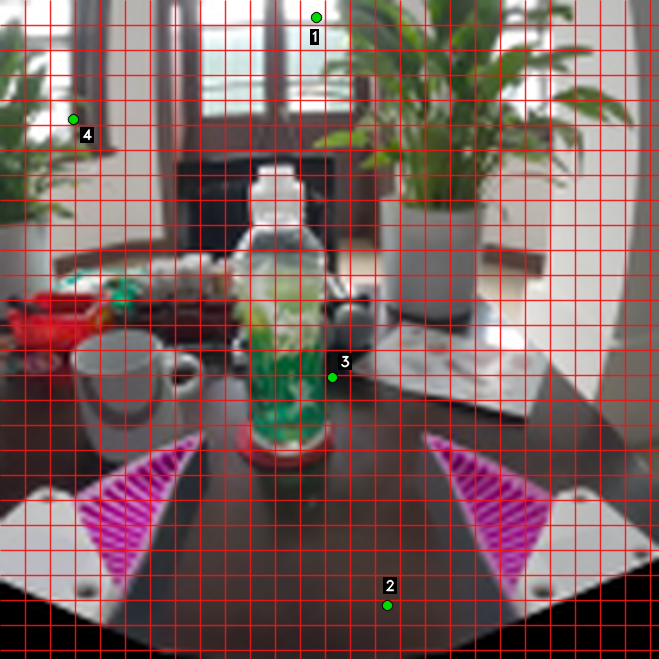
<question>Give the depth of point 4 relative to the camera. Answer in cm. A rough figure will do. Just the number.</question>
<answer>285</answer>
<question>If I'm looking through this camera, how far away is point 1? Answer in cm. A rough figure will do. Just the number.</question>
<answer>307</answer>
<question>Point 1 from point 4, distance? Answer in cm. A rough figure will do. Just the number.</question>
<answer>224</answer>
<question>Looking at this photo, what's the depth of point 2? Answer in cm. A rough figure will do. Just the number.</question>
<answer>22</answer>
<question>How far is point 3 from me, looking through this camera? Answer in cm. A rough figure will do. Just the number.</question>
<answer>47</answer>
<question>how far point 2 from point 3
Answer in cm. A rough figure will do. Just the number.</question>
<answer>27</answer>
